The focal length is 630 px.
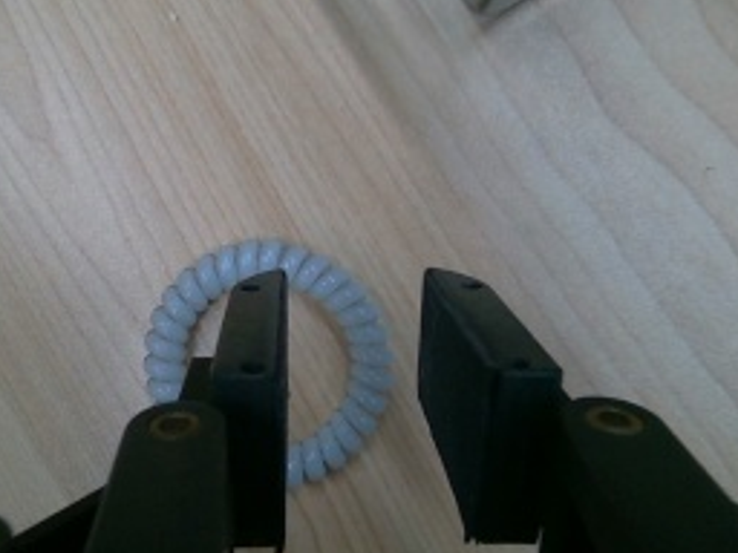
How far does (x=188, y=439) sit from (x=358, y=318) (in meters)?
0.069

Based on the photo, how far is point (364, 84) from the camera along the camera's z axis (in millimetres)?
136

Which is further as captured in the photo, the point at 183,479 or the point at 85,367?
the point at 85,367

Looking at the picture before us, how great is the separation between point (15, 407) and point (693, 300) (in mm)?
150

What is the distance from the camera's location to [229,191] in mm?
134

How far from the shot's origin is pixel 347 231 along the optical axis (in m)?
0.136

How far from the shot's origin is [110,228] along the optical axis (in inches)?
5.23

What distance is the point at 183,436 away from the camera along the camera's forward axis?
0.218 feet

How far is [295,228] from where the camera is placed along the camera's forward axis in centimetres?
13.5

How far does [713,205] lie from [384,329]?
0.245ft

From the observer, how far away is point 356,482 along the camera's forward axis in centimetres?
13.7

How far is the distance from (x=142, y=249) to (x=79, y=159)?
0.024 meters

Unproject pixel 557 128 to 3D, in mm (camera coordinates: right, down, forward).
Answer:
(40, -32, 138)

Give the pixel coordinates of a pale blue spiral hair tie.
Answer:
(188, 318)

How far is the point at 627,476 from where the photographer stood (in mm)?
63

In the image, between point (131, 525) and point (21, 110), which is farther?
point (21, 110)

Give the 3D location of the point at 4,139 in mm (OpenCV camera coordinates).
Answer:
(-81, -30, 131)
